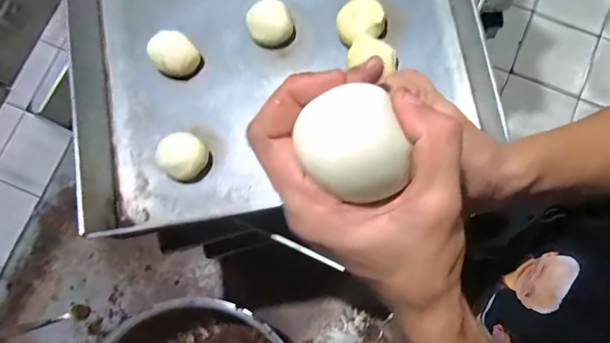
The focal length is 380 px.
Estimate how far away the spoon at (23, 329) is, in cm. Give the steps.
Edges: (6, 333), (90, 312)
Physical size across the view ~ 16.5 cm
Size in pixels = sqrt((90 - 6)**2 + (333 - 312)**2) = 87 px
Depth = focal length * physical size / size in pixels = 380 * 16.5 / 87 = 72.1 cm
